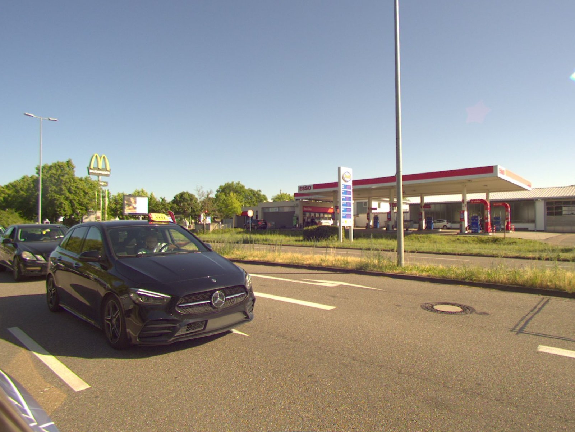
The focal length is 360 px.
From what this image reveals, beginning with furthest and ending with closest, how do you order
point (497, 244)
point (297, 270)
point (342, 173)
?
point (342, 173) > point (497, 244) > point (297, 270)

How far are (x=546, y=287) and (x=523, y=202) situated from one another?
163 ft

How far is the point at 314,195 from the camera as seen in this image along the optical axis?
156 ft

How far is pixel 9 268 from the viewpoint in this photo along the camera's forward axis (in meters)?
10.3

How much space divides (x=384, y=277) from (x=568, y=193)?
5239cm

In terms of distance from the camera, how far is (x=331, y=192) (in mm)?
45219

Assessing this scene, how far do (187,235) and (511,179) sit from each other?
3602 centimetres

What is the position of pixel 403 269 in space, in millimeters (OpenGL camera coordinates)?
(3021, -1369, -9257)

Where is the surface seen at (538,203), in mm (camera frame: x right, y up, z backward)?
(33950, 1662, -47101)

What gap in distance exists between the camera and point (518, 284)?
7294 millimetres

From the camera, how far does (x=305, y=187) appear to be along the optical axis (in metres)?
45.1

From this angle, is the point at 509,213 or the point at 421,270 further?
the point at 509,213

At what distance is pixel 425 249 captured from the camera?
22.0 metres

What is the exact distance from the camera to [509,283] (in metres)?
7.33

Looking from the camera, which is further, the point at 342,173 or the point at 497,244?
the point at 342,173

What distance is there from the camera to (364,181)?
39092mm

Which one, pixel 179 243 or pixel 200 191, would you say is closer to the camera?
pixel 179 243

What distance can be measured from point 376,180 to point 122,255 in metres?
35.5

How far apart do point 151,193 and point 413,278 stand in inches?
2762

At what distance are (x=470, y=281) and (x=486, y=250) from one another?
17.0 metres

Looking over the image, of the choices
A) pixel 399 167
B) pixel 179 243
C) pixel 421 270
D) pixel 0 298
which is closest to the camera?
pixel 179 243

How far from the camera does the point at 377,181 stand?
125 feet

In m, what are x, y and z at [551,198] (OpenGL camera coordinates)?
(34.78, 2.18, -45.81)
